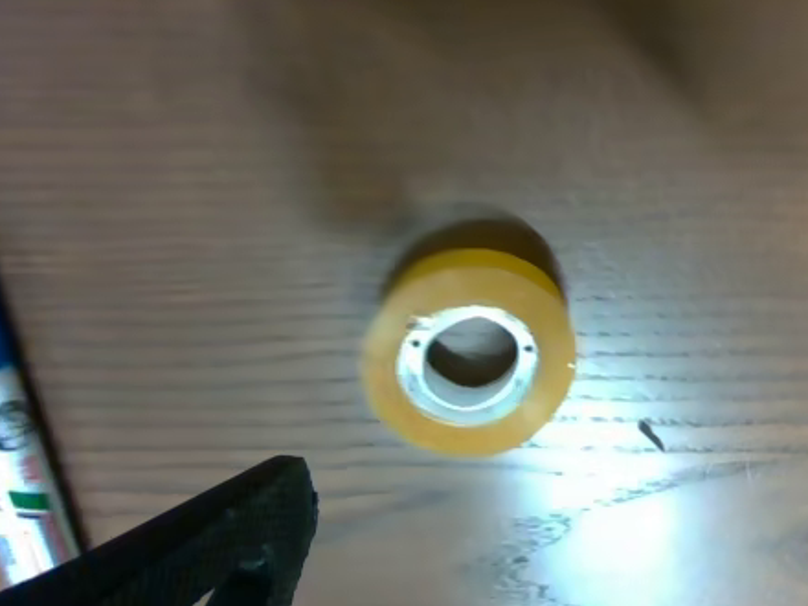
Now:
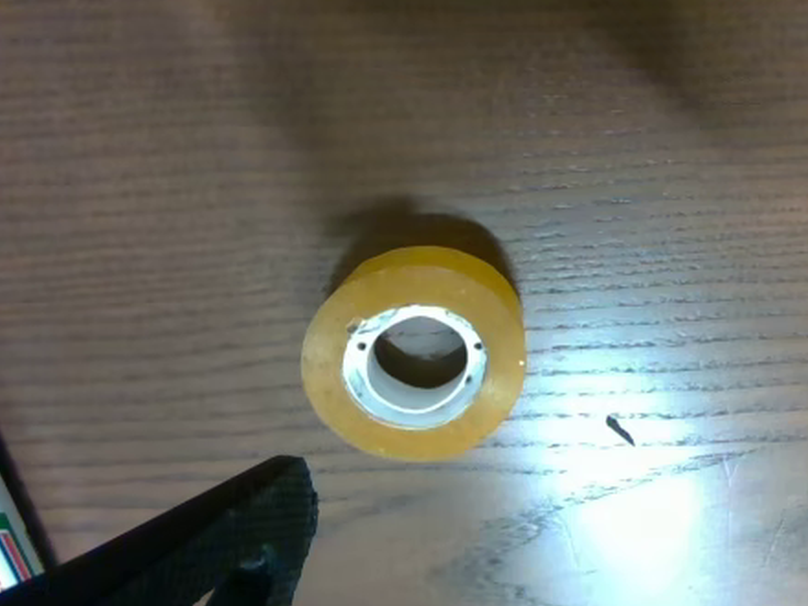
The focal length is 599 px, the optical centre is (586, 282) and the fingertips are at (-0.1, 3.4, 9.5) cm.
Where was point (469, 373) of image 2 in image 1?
[518, 374]
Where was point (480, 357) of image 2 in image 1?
[530, 359]
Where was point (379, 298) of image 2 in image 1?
[439, 297]
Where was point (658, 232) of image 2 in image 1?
[697, 245]
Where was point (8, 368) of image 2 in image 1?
[59, 350]
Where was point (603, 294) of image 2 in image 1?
[644, 304]
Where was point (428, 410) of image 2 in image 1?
[477, 408]
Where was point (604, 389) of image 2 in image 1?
[639, 396]
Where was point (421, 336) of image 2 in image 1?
[467, 336]
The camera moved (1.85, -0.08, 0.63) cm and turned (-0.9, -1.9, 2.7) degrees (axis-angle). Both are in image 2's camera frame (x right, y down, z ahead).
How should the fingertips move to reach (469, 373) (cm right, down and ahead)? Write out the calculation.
In image 1: (518, 374)
Lens distortion: small
Corrected for the turn = (518, 374) rotated by (0.9, 1.9, -2.7) degrees = (542, 367)
Disparity in x = 542 - 469 = 73 px
Pixels from centre = 542 - 586 = -44 px
Depth = (focal length * move right - pixels from centre * move ahead) / disparity = (599 * 1.85 - (-44) * 0.63) / 73 = (1108.15 - (-27.72)) / 73 = 1135.87 / 73 = 15.6 cm
Right of the camera = (x - centre x) * depth / focal length = (469 - 586) * 15.6 / 599 = -3.0 cm
Down from the camera = (y - centre y) * depth / focal length = (373 - 282) * 15.6 / 599 = 2.4 cm
From the fingertips = (right, down, depth) - fingertips = (-3.0, 2.4, 15.6) - (-0.1, 3.4, 9.5) = (-2.9, -1.0, 6.1) cm
Would the fingertips close on that exact spot? no
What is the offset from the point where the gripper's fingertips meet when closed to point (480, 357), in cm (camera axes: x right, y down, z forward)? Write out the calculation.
In image 1: (530, 359)
Lens distortion: small
Corrected for the turn = (530, 359) rotated by (0.9, 1.9, -2.7) degrees = (554, 351)
Disparity in x = 554 - 480 = 74 px
Pixels from centre = 554 - 586 = -32 px
Depth = (focal length * move right - pixels from centre * move ahead) / disparity = (599 * 1.85 - (-32) * 0.63) / 74 = (1108.15 - (-20.16)) / 74 = 1128.31 / 74 = 15.2 cm
Right of the camera = (x - centre x) * depth / focal length = (480 - 586) * 15.2 / 599 = -2.7 cm
Down from the camera = (y - centre y) * depth / focal length = (357 - 282) * 15.2 / 599 = 1.9 cm
From the fingertips = (right, down, depth) - fingertips = (-2.7, 1.9, 15.2) - (-0.1, 3.4, 9.5) = (-2.6, -1.5, 5.7) cm
Would the fingertips close on that exact spot? no
